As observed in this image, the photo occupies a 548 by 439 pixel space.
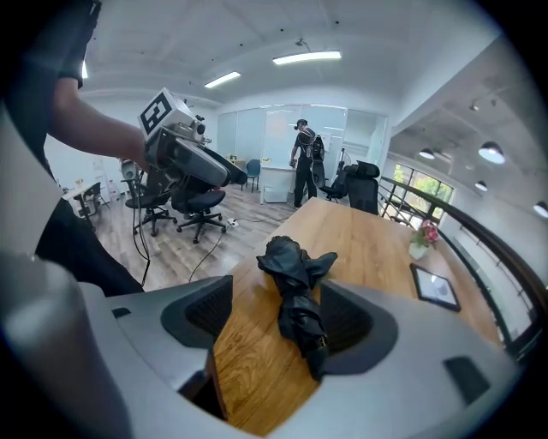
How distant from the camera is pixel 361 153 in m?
2.780

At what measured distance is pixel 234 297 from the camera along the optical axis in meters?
0.227

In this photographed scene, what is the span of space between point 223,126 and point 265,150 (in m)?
2.090

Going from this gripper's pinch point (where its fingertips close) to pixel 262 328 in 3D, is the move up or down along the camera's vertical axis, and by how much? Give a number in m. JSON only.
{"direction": "down", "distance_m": 0.138}

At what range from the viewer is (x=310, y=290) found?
0.209 metres

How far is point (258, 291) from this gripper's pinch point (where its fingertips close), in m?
0.174

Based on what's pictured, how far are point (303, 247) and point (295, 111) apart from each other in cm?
369.8

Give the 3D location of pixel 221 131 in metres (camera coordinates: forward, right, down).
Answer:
(4.009, -1.974, -3.107)

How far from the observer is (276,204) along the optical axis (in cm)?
266.9

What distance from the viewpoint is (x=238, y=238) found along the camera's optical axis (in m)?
1.563

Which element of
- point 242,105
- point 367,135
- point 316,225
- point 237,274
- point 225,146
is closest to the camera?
point 237,274

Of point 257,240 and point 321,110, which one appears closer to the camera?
point 257,240

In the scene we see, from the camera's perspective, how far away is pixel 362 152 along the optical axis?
9.001 ft

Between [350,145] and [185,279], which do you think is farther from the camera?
[350,145]

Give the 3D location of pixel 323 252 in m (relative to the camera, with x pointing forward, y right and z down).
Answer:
(0.369, 0.144, 0.107)

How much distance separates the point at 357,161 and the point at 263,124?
3218 millimetres

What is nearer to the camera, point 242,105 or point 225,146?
point 242,105

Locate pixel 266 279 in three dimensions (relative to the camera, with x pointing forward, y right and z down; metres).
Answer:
(0.275, -0.020, 0.140)

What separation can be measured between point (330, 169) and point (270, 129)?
6.589 feet

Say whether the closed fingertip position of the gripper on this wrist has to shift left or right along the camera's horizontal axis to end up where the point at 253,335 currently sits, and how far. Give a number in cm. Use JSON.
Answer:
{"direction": "left", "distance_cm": 3.0}

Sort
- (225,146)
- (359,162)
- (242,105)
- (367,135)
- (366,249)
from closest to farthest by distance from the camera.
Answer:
(366,249) → (359,162) → (367,135) → (242,105) → (225,146)

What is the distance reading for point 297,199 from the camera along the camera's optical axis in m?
2.537

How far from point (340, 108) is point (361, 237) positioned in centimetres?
339.2

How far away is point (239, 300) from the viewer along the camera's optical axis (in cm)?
22.2

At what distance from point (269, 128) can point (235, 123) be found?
138.4 cm

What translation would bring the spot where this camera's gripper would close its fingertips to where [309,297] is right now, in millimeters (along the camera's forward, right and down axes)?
(81, 63, 80)

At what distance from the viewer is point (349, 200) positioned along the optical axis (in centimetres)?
125.2
